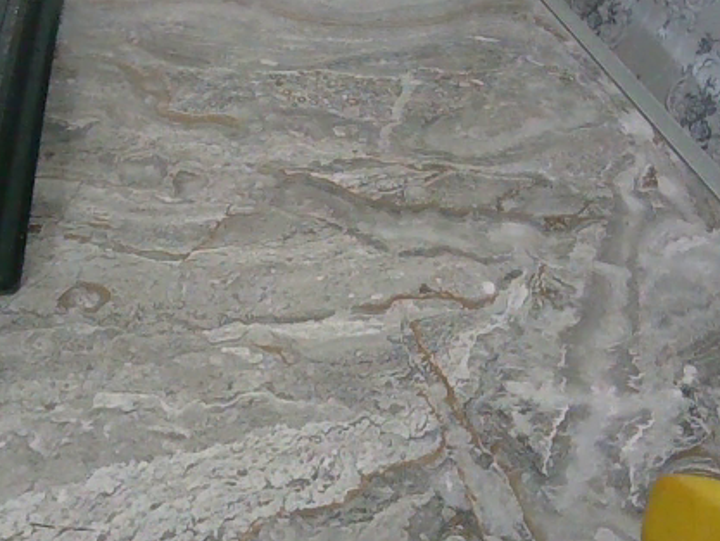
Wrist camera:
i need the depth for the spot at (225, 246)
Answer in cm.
approx. 21 centimeters
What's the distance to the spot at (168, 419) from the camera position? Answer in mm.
approx. 171 millimeters
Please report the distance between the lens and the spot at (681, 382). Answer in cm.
approx. 21 centimeters
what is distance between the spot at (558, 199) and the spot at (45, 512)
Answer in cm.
approx. 20 centimeters
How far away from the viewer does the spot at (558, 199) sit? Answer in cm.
approx. 25 centimeters
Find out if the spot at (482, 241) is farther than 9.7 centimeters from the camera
yes
